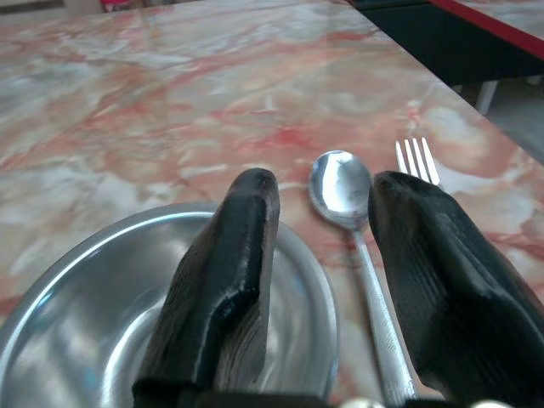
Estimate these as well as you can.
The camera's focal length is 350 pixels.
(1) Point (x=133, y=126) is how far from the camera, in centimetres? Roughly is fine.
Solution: Roughly 33 centimetres.
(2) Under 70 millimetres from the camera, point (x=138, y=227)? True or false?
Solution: false
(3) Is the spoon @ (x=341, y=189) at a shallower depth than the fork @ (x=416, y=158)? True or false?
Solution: true
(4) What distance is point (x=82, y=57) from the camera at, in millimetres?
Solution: About 518 millimetres from the camera.
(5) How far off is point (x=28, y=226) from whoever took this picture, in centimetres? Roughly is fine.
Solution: Around 23 centimetres.
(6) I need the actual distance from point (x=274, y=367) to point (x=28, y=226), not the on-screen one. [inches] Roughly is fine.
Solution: I get 8 inches.
